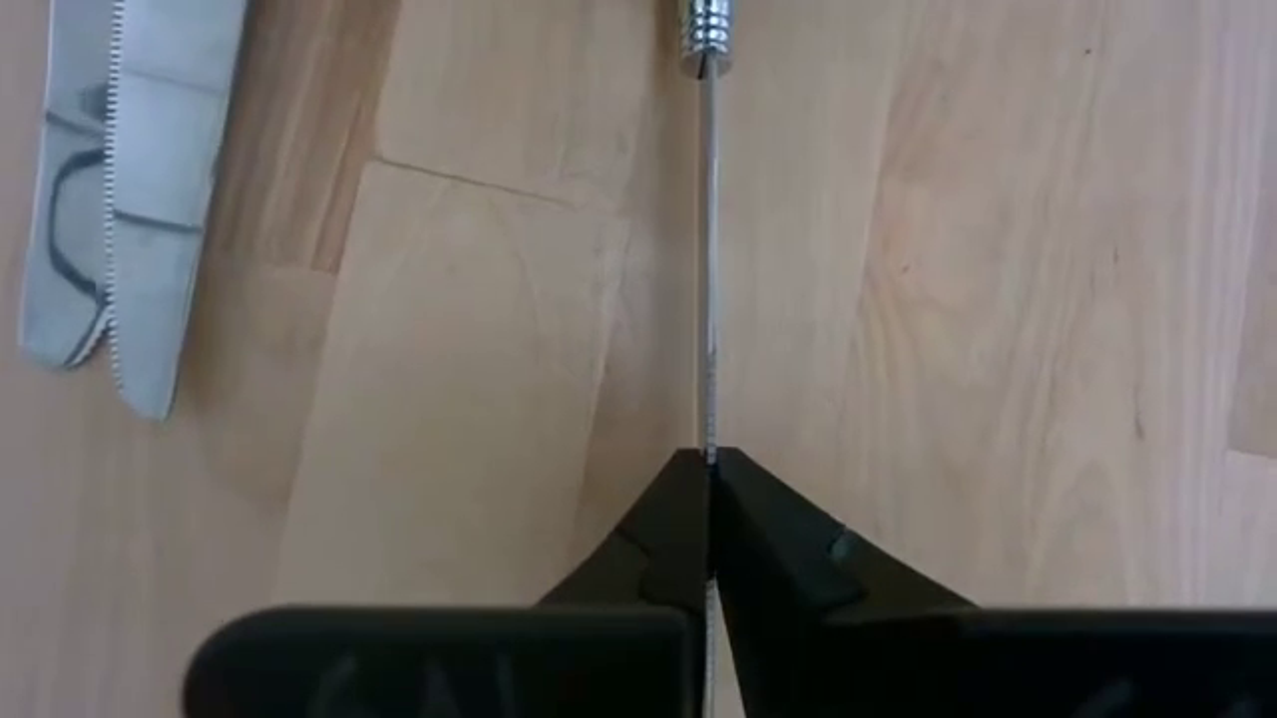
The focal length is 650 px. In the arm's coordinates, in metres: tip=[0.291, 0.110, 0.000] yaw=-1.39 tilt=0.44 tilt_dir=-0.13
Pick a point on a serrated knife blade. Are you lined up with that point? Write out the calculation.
Serrated knife blade: at (122, 190)
Spot straight below the gripper: (696, 466)
Offset right in the image ≈ -0.094 m
Offset up in the image ≈ 0.044 m
Image right, in the arm's axes = (cos(yaw), sin(yaw)) = (cos(-1.39), sin(-1.39)) = (0.180, -0.984)
Image up, in the arm's axes = (-sin(yaw), cos(yaw)) = (0.984, 0.180)
Move = offset right · image right + offset up · image up = -0.094 · (0.180, -0.984) + 0.044 · (0.984, 0.180) = (0.026, 0.100) m
New position = tip + move = (0.291, 0.110) + (0.026, 0.100) = (0.317, 0.210) m
Length of the move = √(0.026² + 0.100²) = 0.103 m
Lined up (within 0.02 m)? 0.103 ≥ 0.02, so no
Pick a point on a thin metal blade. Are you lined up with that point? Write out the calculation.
Thin metal blade: at (711, 260)
Spot straight below the gripper: (696, 466)
Offset right in the image ≈ 0.003 m
Offset up in the image ≈ 0.037 m
Image right, in the arm's axes = (cos(yaw), sin(yaw)) = (cos(-1.39), sin(-1.39)) = (0.180, -0.984)
Image up, in the arm's axes = (-sin(yaw), cos(yaw)) = (0.984, 0.180)
Move = offset right · image right + offset up · image up = 0.003 · (0.180, -0.984) + 0.037 · (0.984, 0.180) = (0.037, 0.004) m
New position = tip + move = (0.291, 0.110) + (0.037, 0.004) = (0.328, 0.114) m
Length of the move = √(0.037² + 0.004²) = 0.037 m
Lined up (within 0.02 m)? 0.037 ≥ 0.02, so no
